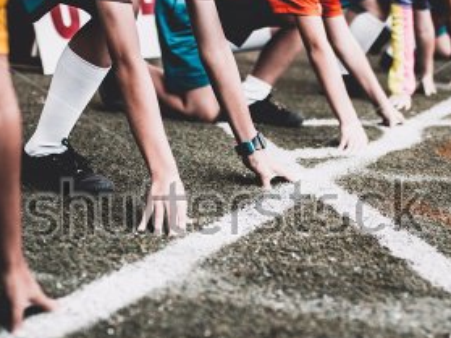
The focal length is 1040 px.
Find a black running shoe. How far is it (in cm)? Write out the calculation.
Pixel: (63, 172)
Edge pixels: (23, 165), (112, 183)
Apparent span = √((112 − 23)² + (183 − 165)²) = 91 px
Real span ≈ 23.2 cm
Distance = focal length × real span ÷ apparent span = 1040 × 23.2 ÷ 91 = 265.1 cm
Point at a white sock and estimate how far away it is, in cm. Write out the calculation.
Pixel: (65, 102)
Edge pixels: (37, 156), (84, 60)
Apparent span = √((84 − 37)² + (156 − 60)²) = 107 px
Real span ≈ 27.9 cm
Distance = focal length × real span ÷ apparent span = 1040 × 27.9 ÷ 107 = 271.2 cm
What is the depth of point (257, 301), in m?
2.024
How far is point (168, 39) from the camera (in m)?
3.481
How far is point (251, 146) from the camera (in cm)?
269.7
